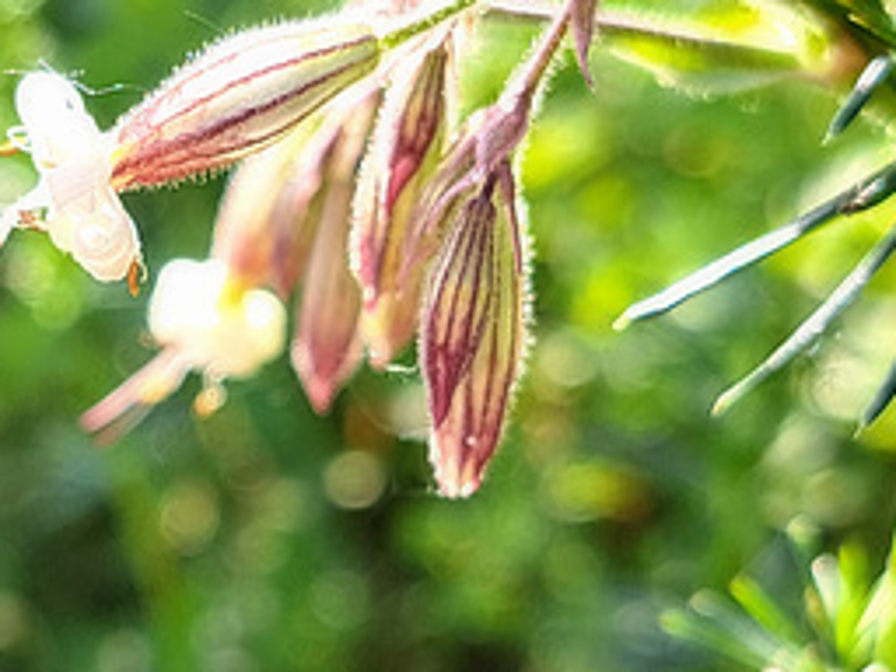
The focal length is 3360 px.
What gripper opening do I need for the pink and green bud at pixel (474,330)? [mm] Measured across, the pink and green bud at pixel (474,330) comes to 4 millimetres.
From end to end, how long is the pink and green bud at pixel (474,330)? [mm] The true length of the pink and green bud at pixel (474,330), not its pixel size, is 12 millimetres.
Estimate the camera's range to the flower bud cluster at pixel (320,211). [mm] Seen from the camera, the flower bud cluster at pixel (320,211) lies at a depth of 127 millimetres.
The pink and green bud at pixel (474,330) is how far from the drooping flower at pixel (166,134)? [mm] The Euclidean distance from the drooping flower at pixel (166,134) to the pink and green bud at pixel (474,330) measures 13 millimetres.
